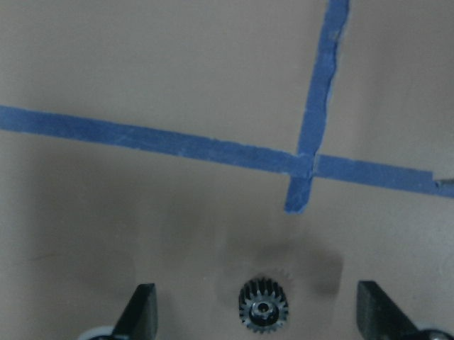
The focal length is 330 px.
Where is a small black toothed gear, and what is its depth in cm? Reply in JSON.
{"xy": [264, 304], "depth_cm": 14.7}
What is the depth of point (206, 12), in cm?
12.9
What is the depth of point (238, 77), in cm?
13.3
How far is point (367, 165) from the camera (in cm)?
14.0
